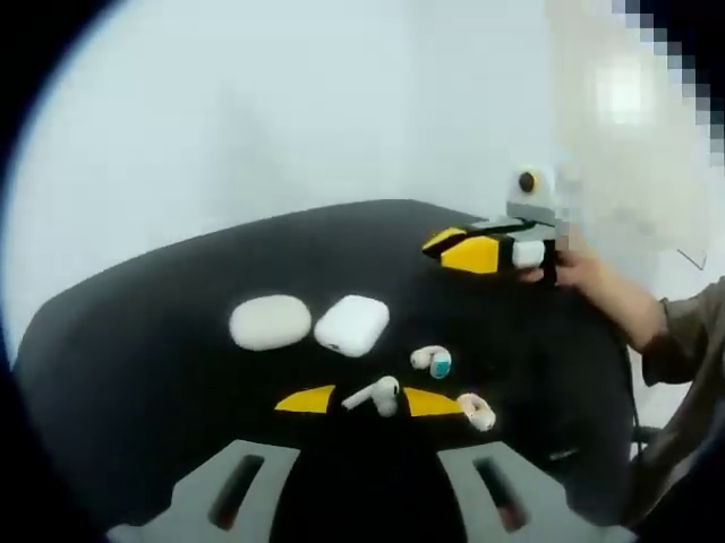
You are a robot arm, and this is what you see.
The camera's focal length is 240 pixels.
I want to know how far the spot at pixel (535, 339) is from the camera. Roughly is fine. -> 18 centimeters
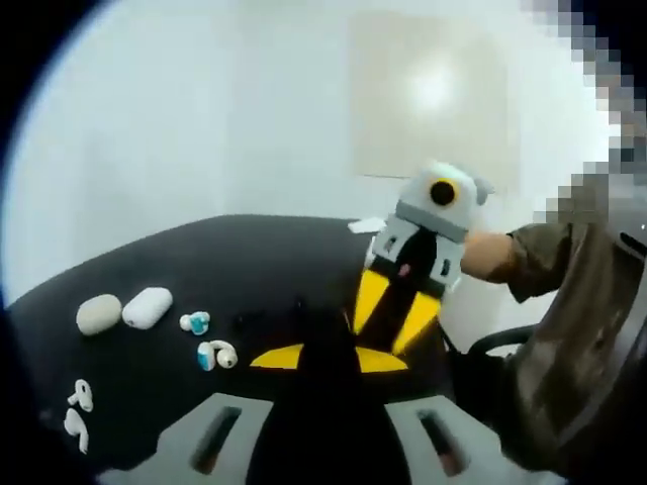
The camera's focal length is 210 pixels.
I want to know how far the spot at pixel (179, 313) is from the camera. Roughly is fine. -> 16 centimeters
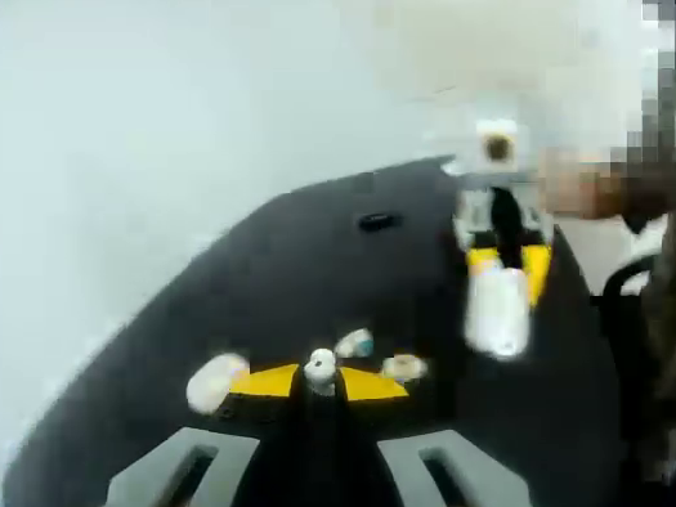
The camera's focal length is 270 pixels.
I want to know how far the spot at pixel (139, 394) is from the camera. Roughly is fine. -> 22 centimeters
